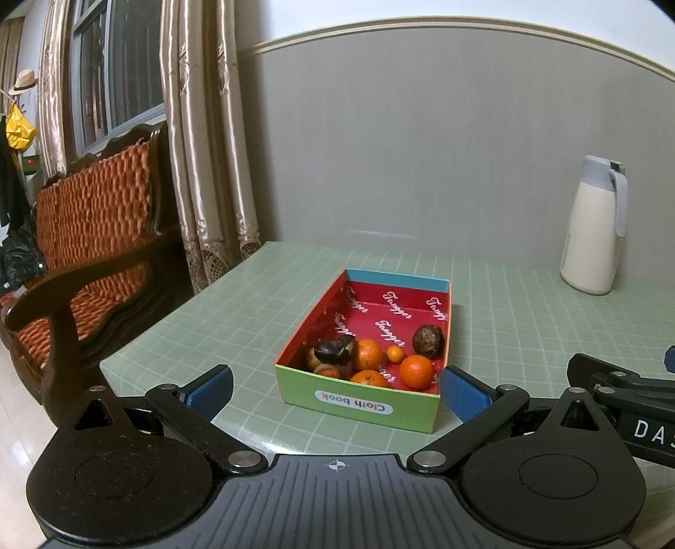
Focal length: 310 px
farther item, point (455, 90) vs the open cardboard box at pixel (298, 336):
point (455, 90)
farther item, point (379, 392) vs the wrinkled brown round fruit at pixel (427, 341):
the wrinkled brown round fruit at pixel (427, 341)
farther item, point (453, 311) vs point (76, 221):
point (76, 221)
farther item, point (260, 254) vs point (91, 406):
point (260, 254)
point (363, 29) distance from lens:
52.9 centimeters
